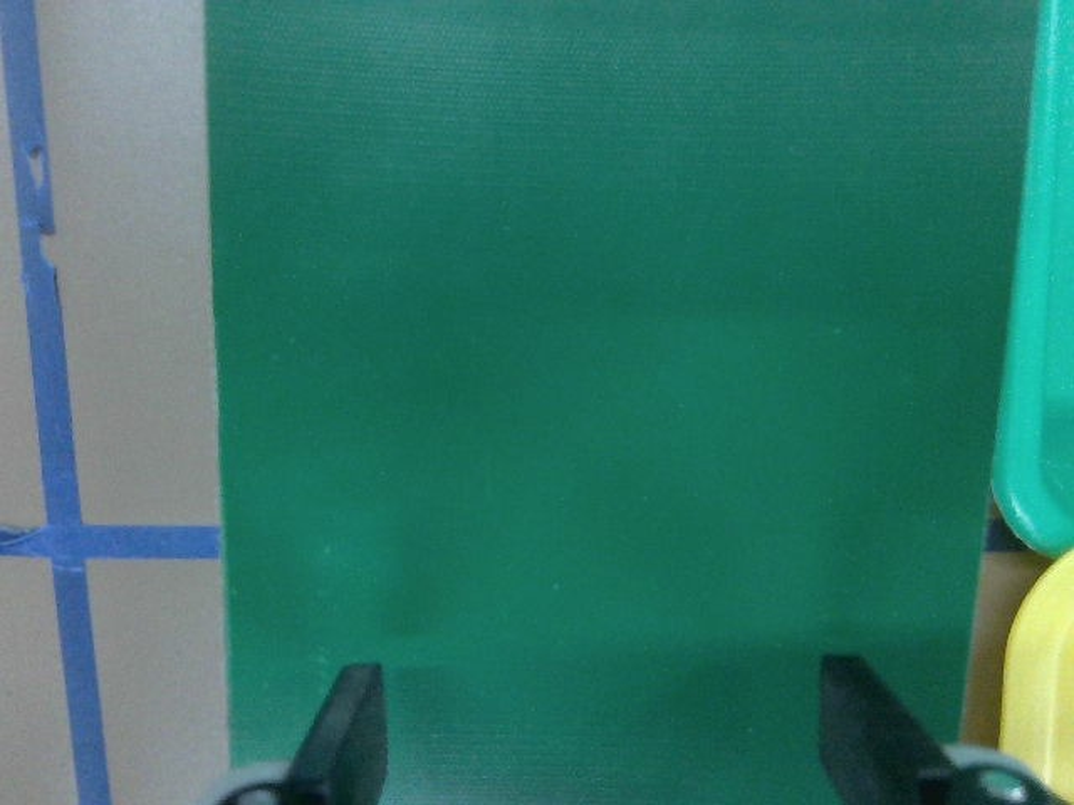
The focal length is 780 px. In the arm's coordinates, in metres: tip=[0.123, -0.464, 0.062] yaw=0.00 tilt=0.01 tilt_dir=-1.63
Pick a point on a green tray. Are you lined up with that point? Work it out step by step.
Green tray: pixel (1034, 443)
Going straight down, the gripper lands at: (599, 688)
Error right in the picture ≈ 0.114 m
Error up in the picture ≈ 0.043 m
Picture right, in the arm's axes = (cos(yaw), sin(yaw)) = (cos(0.00), sin(0.00)) = (1.000, 0.000)
Picture up, in the arm's axes = (-sin(yaw), cos(yaw)) = (0.000, 1.000)
Move = error right * picture right + error up * picture up = 0.114 * (1.000, 0.000) + 0.043 * (0.000, 1.000) = (0.114, 0.043) m
Goal = tip + move = (0.123, -0.464) + (0.114, 0.043) = (0.237, -0.421) m
Length of the move = sqrt(0.114^2 + 0.043^2) = 0.122 m
Lined up (within 0.02 m)? 0.122 >= 0.02, so no
